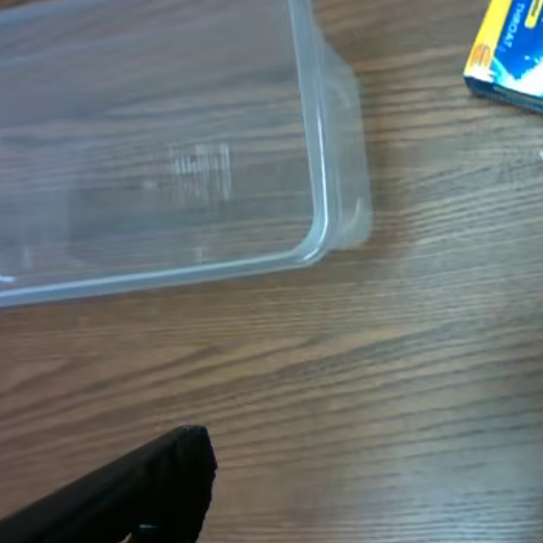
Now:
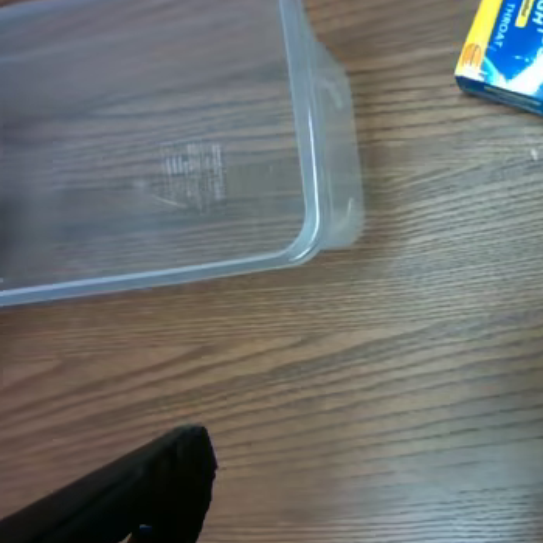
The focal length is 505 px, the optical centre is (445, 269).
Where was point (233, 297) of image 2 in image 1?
[241, 297]
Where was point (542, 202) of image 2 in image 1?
out of view
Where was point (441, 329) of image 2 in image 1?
[448, 330]
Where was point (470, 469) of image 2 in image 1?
[477, 471]
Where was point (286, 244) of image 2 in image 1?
[294, 244]
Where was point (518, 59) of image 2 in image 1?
[528, 60]
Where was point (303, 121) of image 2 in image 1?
[312, 122]
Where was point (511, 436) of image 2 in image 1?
[518, 438]
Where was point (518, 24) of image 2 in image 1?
[528, 24]
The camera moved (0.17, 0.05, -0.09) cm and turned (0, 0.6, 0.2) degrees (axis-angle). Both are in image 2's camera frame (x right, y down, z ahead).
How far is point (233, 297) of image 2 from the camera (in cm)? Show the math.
Same point in image 1: (241, 297)
Lens distortion: small
Corrected for the turn = (241, 297) rotated by (0, -0.6, -0.2) degrees = (235, 298)
Parallax in x = 235 − 233 = 2 px, too small to triangulate
Depth ≈ 32.5 cm
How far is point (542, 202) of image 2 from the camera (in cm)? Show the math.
Same point in image 1: out of view, so can't triangulate
Depth ≈ 29.3 cm
